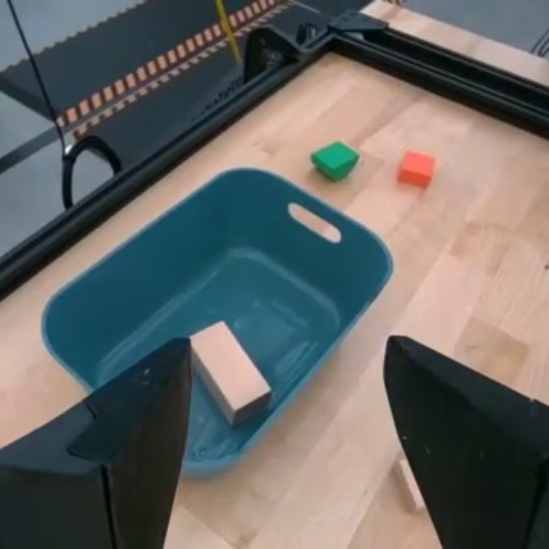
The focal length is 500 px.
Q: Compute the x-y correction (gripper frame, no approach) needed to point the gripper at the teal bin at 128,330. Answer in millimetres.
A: Left: 92 mm, then down: 103 mm
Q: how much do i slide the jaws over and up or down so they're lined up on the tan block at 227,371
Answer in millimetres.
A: Left: 18 mm, then down: 112 mm
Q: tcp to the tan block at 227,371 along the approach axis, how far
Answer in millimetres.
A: About 189 mm
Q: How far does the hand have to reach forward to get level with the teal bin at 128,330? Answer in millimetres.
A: About 232 mm
